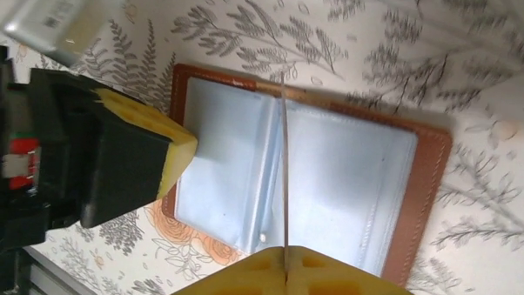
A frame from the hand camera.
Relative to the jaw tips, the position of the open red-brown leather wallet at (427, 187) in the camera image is higher.
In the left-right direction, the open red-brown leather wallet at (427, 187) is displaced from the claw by 69mm right.
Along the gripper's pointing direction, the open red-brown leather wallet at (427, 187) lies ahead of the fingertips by 64mm.
